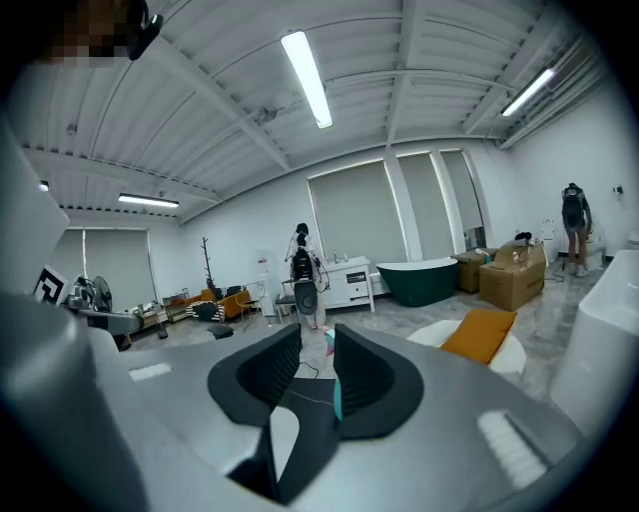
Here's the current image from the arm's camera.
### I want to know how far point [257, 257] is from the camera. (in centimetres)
Depth: 292.9 centimetres.

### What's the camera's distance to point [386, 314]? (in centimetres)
Maybe 192.0 centimetres.

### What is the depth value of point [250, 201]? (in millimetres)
Point [250, 201] sits about 3146 millimetres away.

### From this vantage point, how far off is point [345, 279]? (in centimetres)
It's roughly 219.2 centimetres from the lens.

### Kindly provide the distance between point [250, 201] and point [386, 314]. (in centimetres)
Roughly 339.1 centimetres.

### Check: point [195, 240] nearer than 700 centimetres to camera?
yes

